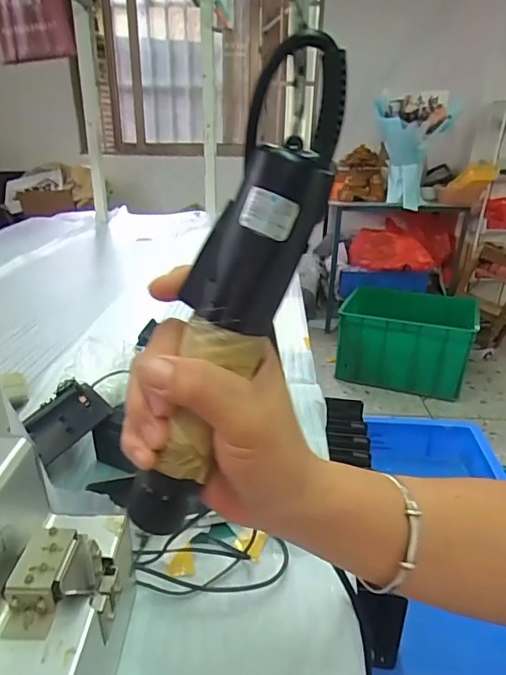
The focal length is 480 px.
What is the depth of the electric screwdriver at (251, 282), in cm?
22.7
